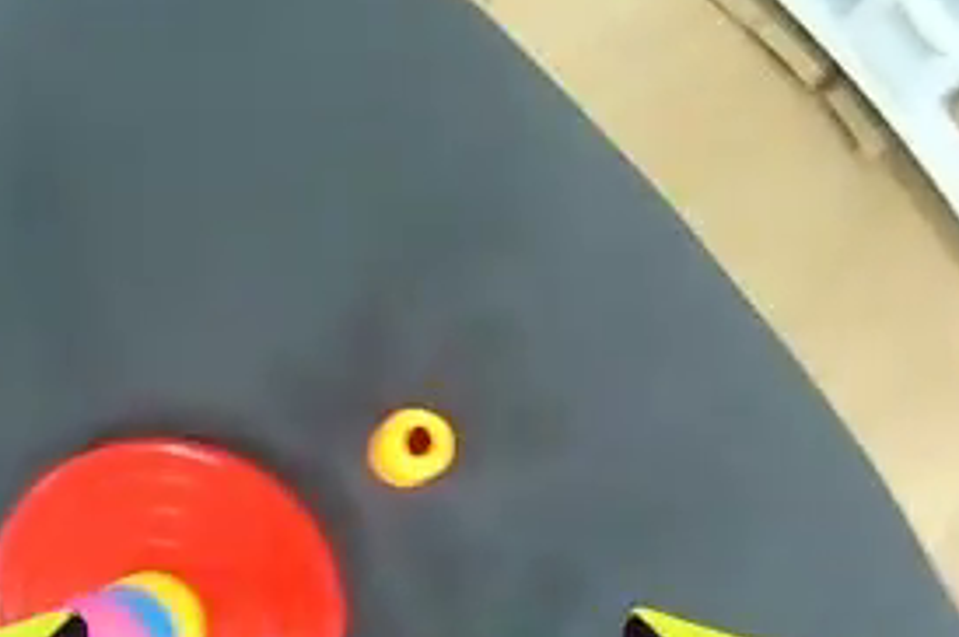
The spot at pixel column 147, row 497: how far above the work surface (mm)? About 22mm
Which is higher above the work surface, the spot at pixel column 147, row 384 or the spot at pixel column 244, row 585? The spot at pixel column 244, row 585
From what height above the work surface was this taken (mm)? About 355mm
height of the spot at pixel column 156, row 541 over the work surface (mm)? About 23mm
